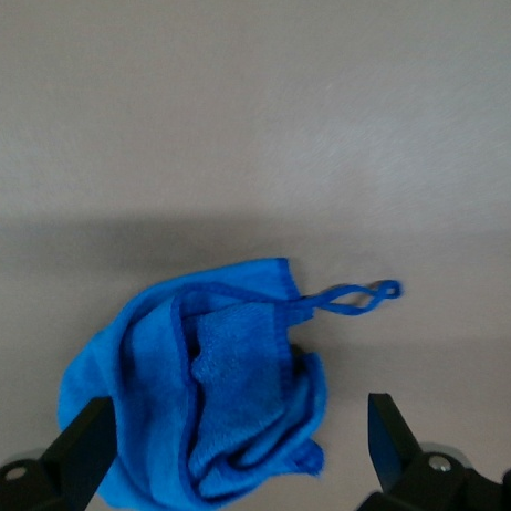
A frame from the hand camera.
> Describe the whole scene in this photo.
A crumpled blue cloth with a small hanging loop lies on a plain greyish surface. Two black gripper fingers reach in from the lower corners, one on each side of the cloth.
> Compute the lateral displacement of the cloth at (207,395) from the center of the fingertips. Use mm. Tell me briefly.
From here, 16 mm to the left.
> How far forward must the end effector still travel before its fingertips draw even with the cloth at (207,395)? Use mm. Tell me briefly.
Around 20 mm to go.
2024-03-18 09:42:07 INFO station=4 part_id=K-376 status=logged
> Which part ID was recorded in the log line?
The recorded part ID was K-376.
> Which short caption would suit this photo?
Crumpled blue cloth between gripper fingers
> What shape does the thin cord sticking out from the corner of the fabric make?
A narrow, twisted loop
